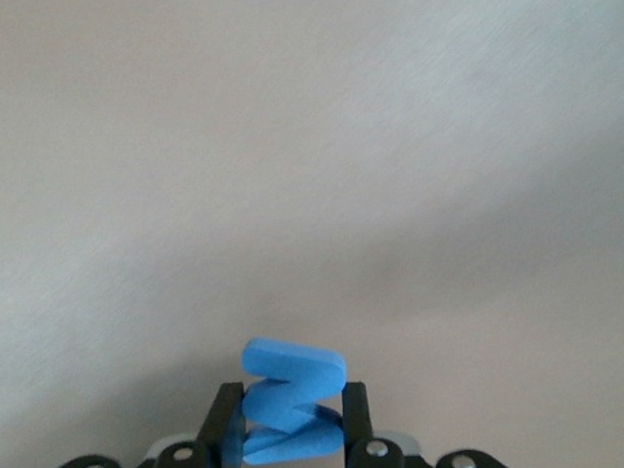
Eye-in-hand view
What distance separates the point at [413, 371] from the camera in cm? Digits only.
24.5
What distance separates the point at [308, 270] from the camera in cm? Digits only.
24.2
What distance separates the point at [334, 50] from the camera in cm? Digits only.
23.2
What distance separates the point at [440, 71] from the camera in cm? Digits only.
23.1
What distance separates the point at [179, 303] from the camera in cm? Digits only.
24.7
What distance separates the point at [313, 13] from the camera in cm? Digits only.
23.1
Find the depth of the point at [593, 446]. (Unit: cm) Digits only.
24.4
